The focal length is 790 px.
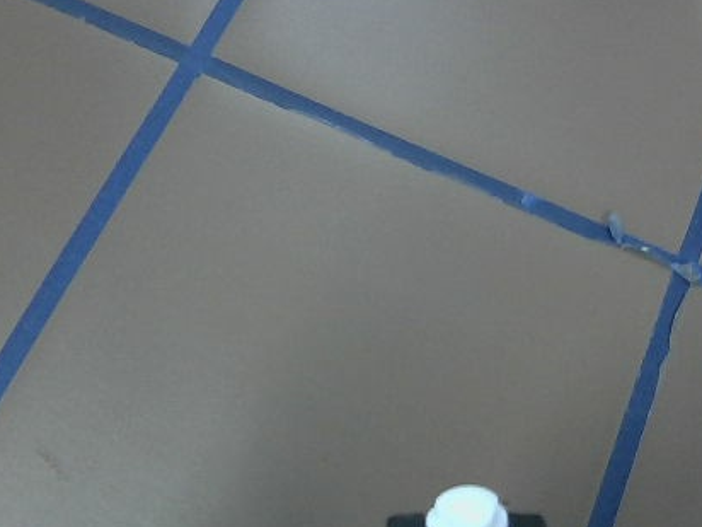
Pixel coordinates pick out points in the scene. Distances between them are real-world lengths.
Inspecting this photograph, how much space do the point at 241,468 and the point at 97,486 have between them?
55mm

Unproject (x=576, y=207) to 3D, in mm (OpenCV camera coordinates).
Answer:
(104, -26, 360)

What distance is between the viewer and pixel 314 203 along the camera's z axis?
0.355 metres

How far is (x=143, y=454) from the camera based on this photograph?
0.317 m

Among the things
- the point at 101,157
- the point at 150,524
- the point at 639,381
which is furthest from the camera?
the point at 101,157

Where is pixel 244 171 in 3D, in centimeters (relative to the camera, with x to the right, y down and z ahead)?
(-4.7, -4.1, 35.8)

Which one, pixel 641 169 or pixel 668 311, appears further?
pixel 641 169

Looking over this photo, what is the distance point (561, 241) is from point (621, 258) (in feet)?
0.093

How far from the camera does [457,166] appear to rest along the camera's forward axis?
0.364 m

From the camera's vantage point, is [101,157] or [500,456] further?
[101,157]

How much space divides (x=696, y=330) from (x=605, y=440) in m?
0.067

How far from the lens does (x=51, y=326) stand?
0.332 m

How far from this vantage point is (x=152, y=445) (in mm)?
319

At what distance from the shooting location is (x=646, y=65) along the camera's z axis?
386 mm

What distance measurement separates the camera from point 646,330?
0.342 meters

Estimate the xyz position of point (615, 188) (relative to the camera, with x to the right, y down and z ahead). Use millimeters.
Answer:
(124, -35, 364)

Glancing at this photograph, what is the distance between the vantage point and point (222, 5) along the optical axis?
38.6 centimetres

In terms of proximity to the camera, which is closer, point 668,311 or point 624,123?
point 668,311

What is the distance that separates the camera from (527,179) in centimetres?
36.3

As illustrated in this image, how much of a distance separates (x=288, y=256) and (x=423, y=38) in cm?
12.9

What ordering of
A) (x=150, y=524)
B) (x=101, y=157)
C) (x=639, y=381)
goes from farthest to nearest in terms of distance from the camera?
(x=101, y=157) → (x=639, y=381) → (x=150, y=524)

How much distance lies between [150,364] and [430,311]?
11.8cm

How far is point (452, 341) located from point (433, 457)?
0.050 m
